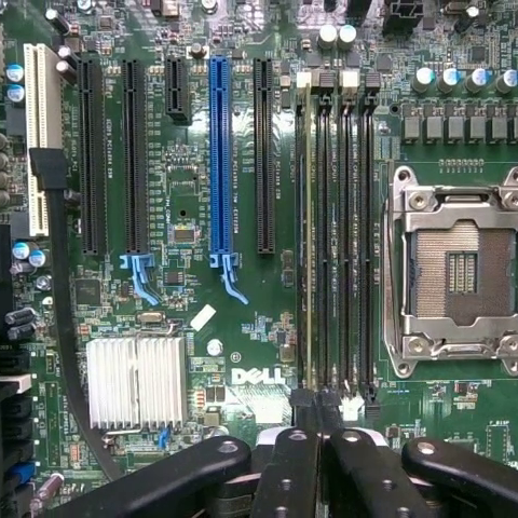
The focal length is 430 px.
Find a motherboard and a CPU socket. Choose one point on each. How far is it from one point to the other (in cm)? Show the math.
Motherboard: at (305, 205), depth: about 20.4 cm
CPU socket: at (459, 261), depth: about 20.6 cm
Difference in the image plane: about 7.9 cm
Depth difference = 20.6 - 20.4 = 0.2 cm
Straight-line distance = sqrt(difference in the image plane^2 + depth difference^2) = sqrt(7.9^2 + 0.2^2) = 7.9 cm
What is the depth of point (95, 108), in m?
0.20
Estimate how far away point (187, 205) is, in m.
0.21
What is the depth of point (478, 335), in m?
0.20
